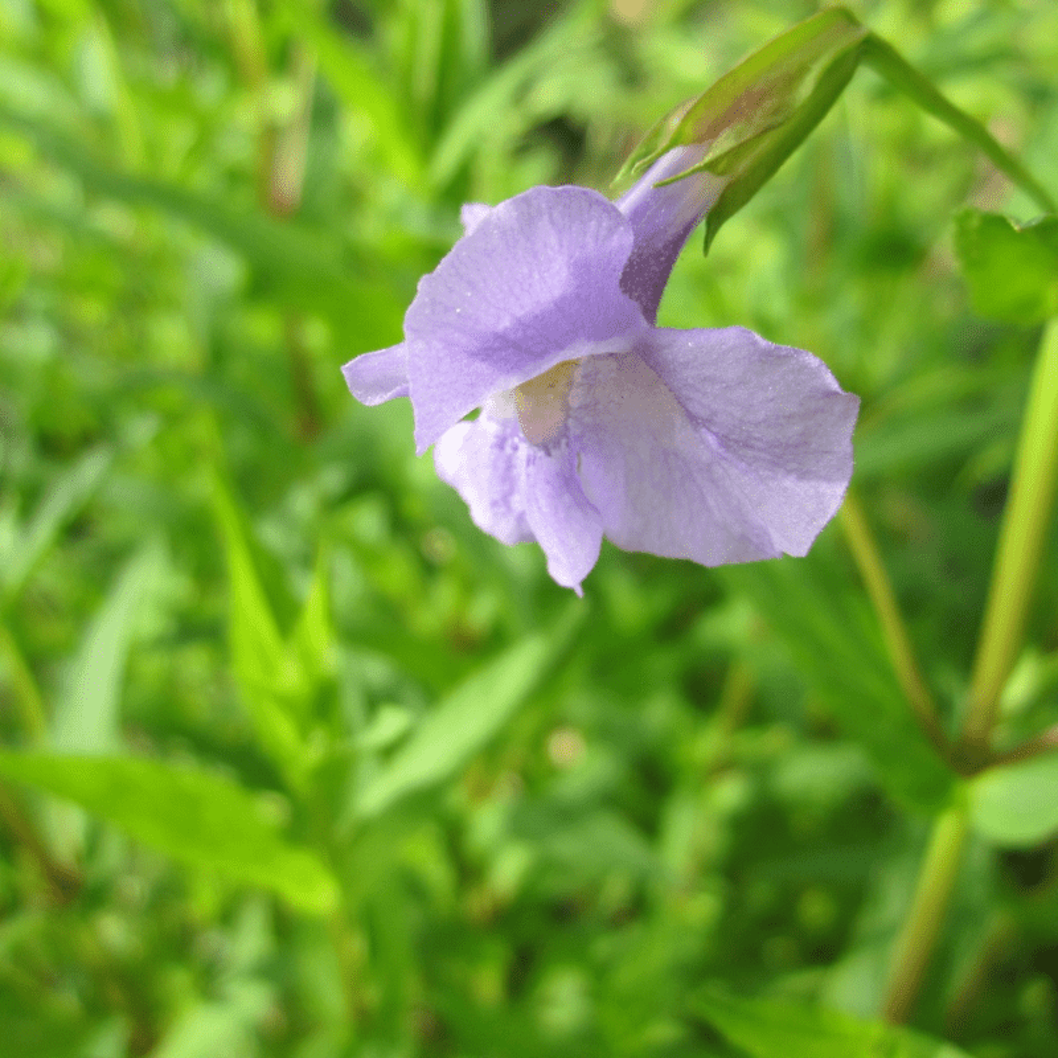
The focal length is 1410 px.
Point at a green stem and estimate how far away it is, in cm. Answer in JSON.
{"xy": [890, 619], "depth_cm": 8.3}
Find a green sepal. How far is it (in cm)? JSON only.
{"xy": [759, 109], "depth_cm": 6.5}
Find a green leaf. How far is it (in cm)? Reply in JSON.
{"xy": [258, 644], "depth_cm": 8.7}
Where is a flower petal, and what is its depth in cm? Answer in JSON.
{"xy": [713, 445], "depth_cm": 6.1}
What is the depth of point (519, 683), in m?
0.098
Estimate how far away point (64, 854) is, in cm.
11.6
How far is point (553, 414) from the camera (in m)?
0.063
